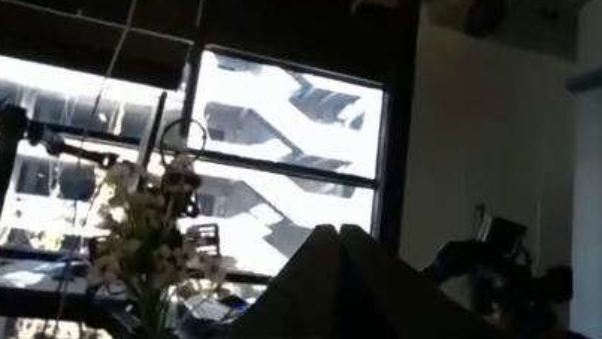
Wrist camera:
From where this photo was taken, how far away is the spot at pixel (123, 23)? (Unit: cm) Return JSON.
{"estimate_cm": 343}
Compare the depth of the spot at pixel (450, 187) and the spot at pixel (592, 274). Which is farther? Return JSON.
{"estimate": "spot at pixel (450, 187)"}
Less than 720 centimetres from the camera: is that where the spot at pixel (495, 23) is? Return JSON.
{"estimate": true}
closest to cam between the spot at pixel (587, 144) and the spot at pixel (550, 154)? Return JSON.
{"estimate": "spot at pixel (587, 144)"}
I'd like the distance from the camera to the spot at pixel (335, 209). (Unit: cm) Return JSON.
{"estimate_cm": 382}
